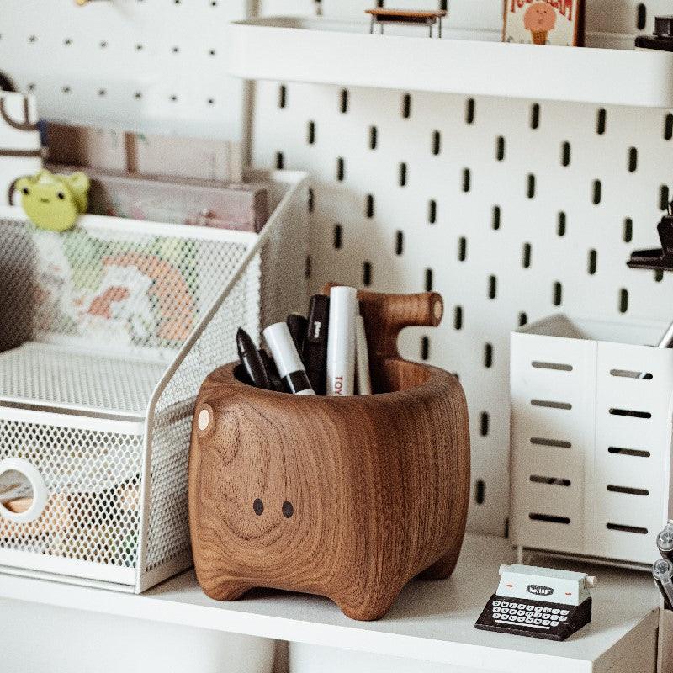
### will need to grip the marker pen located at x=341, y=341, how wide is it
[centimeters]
I'd put it at 1.5 centimeters.

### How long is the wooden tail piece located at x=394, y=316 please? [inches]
Looks like 2.6 inches.

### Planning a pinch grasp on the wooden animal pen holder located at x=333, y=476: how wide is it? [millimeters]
I'd estimate 142 millimeters.

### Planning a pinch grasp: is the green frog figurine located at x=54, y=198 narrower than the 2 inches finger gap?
yes

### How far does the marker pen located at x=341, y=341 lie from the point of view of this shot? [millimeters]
Estimated at 1043 millimeters.

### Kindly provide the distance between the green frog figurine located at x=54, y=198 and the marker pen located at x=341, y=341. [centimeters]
Best guess: 21.7 centimeters.

